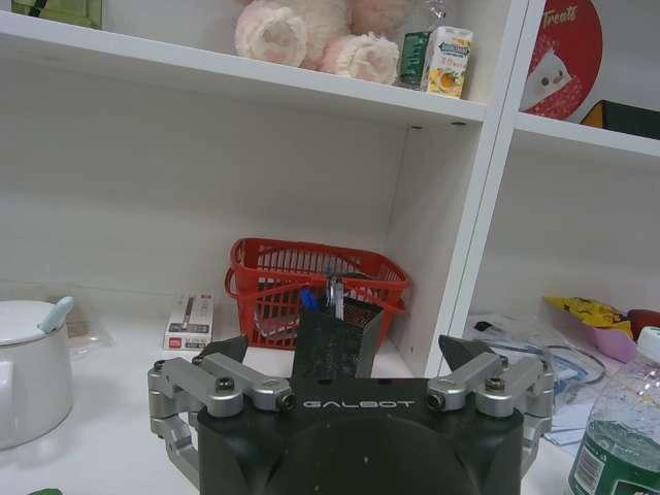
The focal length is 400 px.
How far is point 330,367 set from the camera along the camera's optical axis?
1.369ft

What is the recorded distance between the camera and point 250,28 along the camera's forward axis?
410 millimetres

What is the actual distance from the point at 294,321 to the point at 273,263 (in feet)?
0.531

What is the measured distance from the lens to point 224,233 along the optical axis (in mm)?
658

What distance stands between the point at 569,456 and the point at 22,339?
0.526 meters

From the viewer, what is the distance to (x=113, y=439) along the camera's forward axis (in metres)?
0.350

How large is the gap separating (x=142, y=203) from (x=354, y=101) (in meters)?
0.380

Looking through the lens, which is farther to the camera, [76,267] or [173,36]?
[76,267]

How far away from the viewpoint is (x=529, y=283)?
30.54 inches

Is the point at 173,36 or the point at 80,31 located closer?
the point at 80,31

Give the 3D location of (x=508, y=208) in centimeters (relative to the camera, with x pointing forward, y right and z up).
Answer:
(72.6, 33.2, 7.8)

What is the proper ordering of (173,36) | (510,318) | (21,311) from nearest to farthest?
1. (21,311)
2. (173,36)
3. (510,318)

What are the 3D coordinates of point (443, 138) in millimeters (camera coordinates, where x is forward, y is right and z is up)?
(528, 156, 149)

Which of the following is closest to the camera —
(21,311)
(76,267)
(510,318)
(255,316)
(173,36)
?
(21,311)

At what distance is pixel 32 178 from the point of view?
59.3 cm

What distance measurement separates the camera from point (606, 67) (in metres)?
0.687

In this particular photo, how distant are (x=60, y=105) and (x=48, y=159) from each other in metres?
0.080

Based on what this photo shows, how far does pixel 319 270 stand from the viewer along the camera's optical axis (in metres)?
0.683

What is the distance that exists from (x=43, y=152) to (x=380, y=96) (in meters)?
0.501

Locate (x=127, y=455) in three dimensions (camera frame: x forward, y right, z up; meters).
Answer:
(0.336, -0.166, -0.171)

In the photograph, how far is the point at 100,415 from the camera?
14.78 inches

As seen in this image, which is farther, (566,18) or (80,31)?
(566,18)

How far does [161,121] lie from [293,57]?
0.274 m
